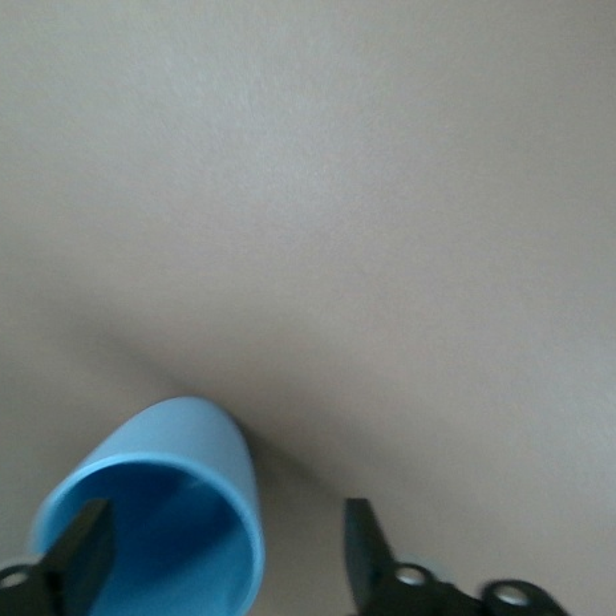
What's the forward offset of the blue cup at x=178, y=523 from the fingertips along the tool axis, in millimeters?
57 mm
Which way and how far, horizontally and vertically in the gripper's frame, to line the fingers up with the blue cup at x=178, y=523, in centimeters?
2.5 cm to the left, 3.0 cm down
